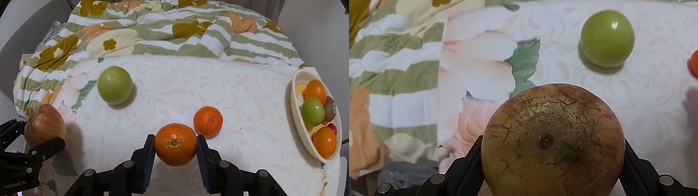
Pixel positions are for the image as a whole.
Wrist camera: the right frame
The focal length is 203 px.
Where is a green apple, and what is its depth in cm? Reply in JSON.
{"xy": [607, 42], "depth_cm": 16.7}
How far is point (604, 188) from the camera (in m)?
0.074
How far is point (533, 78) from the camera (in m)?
0.186
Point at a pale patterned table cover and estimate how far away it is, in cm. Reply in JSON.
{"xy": [653, 115], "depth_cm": 18.2}
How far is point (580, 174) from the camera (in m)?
0.070
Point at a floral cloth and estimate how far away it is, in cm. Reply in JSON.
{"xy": [489, 56], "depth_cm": 19.2}
